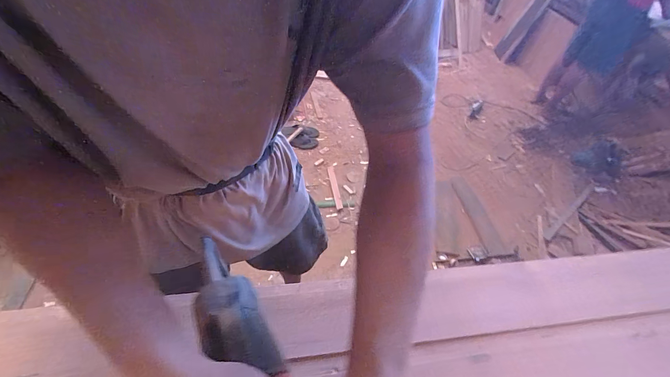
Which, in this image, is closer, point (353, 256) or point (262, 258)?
point (262, 258)

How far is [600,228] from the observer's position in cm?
166.9

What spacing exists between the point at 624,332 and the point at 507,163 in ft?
6.048

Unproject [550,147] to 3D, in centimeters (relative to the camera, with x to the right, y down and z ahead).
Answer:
(167.3, -31.9, 231.7)

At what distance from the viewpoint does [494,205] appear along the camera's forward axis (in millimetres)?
1863

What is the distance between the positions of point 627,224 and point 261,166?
2.092 metres

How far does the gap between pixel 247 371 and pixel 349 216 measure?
57.10 inches

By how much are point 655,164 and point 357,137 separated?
1.889 m

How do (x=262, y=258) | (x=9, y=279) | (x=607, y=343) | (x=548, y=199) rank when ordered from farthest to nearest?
1. (x=548, y=199)
2. (x=9, y=279)
3. (x=262, y=258)
4. (x=607, y=343)

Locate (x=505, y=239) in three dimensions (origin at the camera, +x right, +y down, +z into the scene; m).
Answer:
(0.922, 0.273, 1.617)

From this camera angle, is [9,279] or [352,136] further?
[352,136]

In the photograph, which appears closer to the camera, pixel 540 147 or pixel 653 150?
pixel 653 150

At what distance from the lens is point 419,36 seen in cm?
23.7

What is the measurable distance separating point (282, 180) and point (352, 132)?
1610mm

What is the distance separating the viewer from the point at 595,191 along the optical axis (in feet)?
6.258

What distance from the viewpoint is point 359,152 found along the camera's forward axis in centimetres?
202.8

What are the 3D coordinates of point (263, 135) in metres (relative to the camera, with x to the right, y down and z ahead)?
(-0.086, -0.064, 0.358)

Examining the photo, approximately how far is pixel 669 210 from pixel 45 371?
8.647ft

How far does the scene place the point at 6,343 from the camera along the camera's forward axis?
1.048 feet

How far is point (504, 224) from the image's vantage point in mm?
1737

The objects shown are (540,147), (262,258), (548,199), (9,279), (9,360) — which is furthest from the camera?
(540,147)

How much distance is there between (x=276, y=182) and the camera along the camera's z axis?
53.6 cm

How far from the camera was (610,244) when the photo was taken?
62.60 inches
